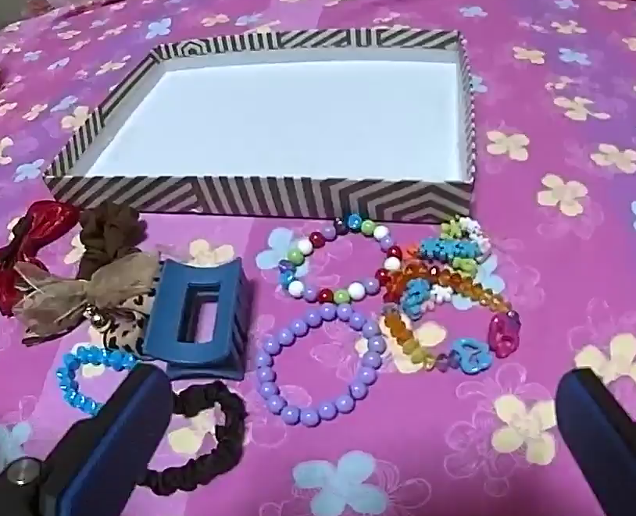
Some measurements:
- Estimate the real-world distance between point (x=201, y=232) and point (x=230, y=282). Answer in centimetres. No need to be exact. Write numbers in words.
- eight centimetres
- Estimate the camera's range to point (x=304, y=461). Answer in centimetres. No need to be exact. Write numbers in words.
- twenty-one centimetres
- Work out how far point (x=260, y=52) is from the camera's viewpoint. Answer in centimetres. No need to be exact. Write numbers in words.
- forty-six centimetres
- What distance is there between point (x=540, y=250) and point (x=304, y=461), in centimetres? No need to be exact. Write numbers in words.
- nineteen centimetres
